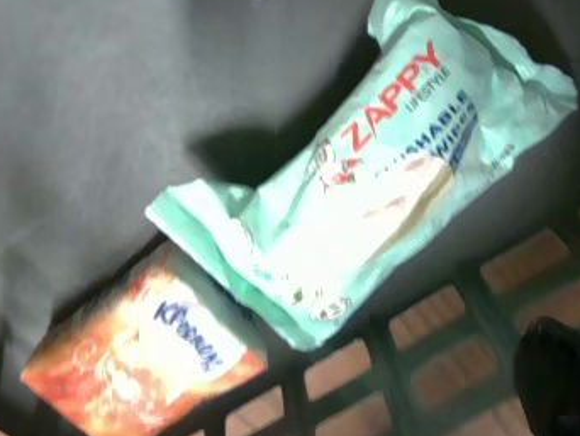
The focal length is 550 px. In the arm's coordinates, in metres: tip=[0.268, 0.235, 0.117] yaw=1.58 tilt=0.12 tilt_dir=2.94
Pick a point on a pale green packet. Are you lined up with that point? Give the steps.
Pale green packet: at (299, 241)
Spot straight below the gripper: (243, 184)
Offset right in the image ~ 0.016 m
Offset up in the image ~ -0.013 m
Image right, in the arm's axes = (cos(yaw), sin(yaw)) = (cos(1.58), sin(1.58)) = (-0.009, 1.000)
Image up, in the arm's axes = (-sin(yaw), cos(yaw)) = (-1.000, -0.009)
Move = offset right * image right + offset up * image up = 0.016 * (-0.009, 1.000) + (-0.013) * (-1.000, -0.009) = (0.013, 0.016) m
New position = tip + move = (0.268, 0.235) + (0.013, 0.016) = (0.281, 0.251) m
Length of the move = sqrt(0.013**2 + 0.016**2) = 0.021 m
Lined up (within 0.02 m)? 0.021 >= 0.02, so no
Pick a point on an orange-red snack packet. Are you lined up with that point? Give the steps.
Orange-red snack packet: at (155, 348)
Spot straight below the gripper: (243, 184)
Offset right in the image ~ -0.030 m
Offset up in the image ~ -0.059 m
Image right, in the arm's axes = (cos(yaw), sin(yaw)) = (cos(1.58), sin(1.58)) = (-0.009, 1.000)
Image up, in the arm's axes = (-sin(yaw), cos(yaw)) = (-1.000, -0.009)
Move = offset right * image right + offset up * image up = -0.030 * (-0.009, 1.000) + (-0.059) * (-1.000, -0.009) = (0.059, -0.029) m
New position = tip + move = (0.268, 0.235) + (0.059, -0.029) = (0.327, 0.206) m
Length of the move = sqrt(0.059**2 + (-0.029)**2) = 0.066 m
Lined up (within 0.02 m)? 0.066 >= 0.02, so no
